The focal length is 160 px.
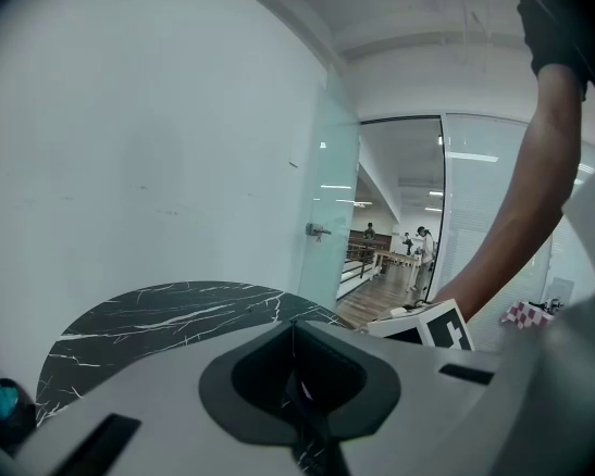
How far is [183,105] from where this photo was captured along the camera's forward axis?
47.3cm

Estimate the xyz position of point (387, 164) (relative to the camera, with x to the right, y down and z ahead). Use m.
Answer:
(1.936, -1.581, 3.139)

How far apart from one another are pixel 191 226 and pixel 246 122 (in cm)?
57.2

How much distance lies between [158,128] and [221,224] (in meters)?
0.474

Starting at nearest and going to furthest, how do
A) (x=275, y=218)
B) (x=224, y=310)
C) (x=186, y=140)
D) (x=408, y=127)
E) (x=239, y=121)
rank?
(x=224, y=310) → (x=186, y=140) → (x=239, y=121) → (x=275, y=218) → (x=408, y=127)

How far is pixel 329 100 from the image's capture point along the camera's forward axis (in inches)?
46.00

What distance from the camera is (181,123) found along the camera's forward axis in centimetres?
48.9

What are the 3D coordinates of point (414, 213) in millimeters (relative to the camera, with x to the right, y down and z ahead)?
(2936, -627, 3625)

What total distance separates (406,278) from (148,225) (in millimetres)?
4633

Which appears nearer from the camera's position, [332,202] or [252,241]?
[252,241]

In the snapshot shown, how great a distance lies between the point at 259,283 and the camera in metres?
0.919

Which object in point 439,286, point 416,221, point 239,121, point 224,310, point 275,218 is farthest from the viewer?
point 416,221

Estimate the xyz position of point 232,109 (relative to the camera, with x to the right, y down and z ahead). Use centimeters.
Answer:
(-30.3, -61.6, 63.5)

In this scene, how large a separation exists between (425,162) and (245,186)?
3622mm

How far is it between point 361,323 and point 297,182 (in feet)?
6.070

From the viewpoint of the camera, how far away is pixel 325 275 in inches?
57.30

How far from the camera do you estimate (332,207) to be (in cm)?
140.7

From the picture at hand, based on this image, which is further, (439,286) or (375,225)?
(375,225)

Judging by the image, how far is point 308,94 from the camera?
38.99 inches

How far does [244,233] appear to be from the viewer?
80.6cm

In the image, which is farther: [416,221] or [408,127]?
[416,221]

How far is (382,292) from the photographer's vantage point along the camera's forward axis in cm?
303.5

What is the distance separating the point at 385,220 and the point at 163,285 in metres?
4.292
